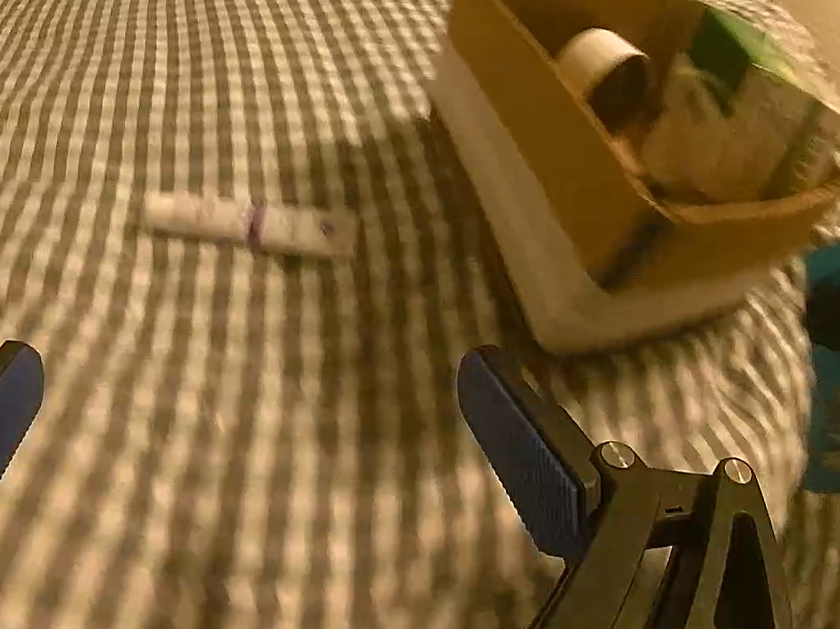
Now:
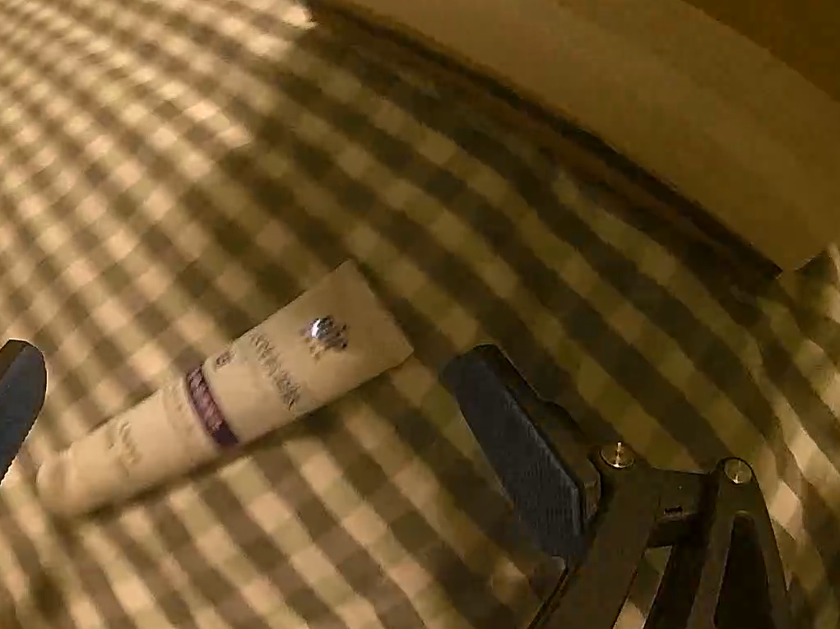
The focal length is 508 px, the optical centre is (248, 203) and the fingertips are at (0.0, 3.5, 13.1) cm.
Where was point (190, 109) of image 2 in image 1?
[343, 112]
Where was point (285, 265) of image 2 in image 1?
[330, 195]
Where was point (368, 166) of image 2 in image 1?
[396, 186]
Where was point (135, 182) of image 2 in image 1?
[294, 122]
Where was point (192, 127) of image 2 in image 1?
[337, 120]
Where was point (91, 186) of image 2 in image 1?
[272, 108]
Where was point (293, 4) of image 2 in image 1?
[426, 103]
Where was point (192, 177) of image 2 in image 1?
[320, 138]
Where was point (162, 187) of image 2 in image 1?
[303, 133]
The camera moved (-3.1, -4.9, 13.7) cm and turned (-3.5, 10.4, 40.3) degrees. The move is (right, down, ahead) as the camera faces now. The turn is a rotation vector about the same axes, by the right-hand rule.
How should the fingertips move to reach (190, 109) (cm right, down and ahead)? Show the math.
In image 1: (343, 112)
Lens distortion: too large to triangulate
Estimated depth ≈ 18.5 cm
Right of the camera = (x − centre x) × depth / focal length = (190 − 248) × 18.5 / 508 = -2.1 cm
Down from the camera = (y − centre y) × depth / focal length = (109 − 203) × 18.5 / 508 = -3.4 cm
Offset = (right, down, depth) − fingertips = (-2.1, -3.4, 18.5) − (0.0, 3.5, 13.1) = (-2.1, -6.9, 5.4) cm
If I closed now, would that point be between the fingertips? no
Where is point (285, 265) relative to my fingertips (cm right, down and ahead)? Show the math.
In image 1: (330, 195)
Lens distortion: small
With the camera's turn undone = (330, 195) rotated by (3.5, -10.4, -40.3) degrees = (210, 147)
Disparity in y = 147 − 265 = -118 px
Pixels from centre = 147 − 203 = -56 px
Depth = (focal length × move down − pixels from centre × move ahead) / disparity = (508 × (-4.9) − (-56) × 13.7) / (-118) = (-2489.2 − (-767.2)) / (-118) = -1722 / (-118) = 14.6 cm
Right of the camera = (x − centre x) × depth / focal length = (285 − 248) × 14.6 / 508 = 1.1 cm
Down from the camera = (y − centre y) × depth / focal length = (265 − 203) × 14.6 / 508 = 1.8 cm
Offset = (right, down, depth) − fingertips = (1.1, 1.8, 14.6) − (0.0, 3.5, 13.1) = (1.1, -1.7, 1.5) cm
If I closed now, would that point be between the fingertips? no
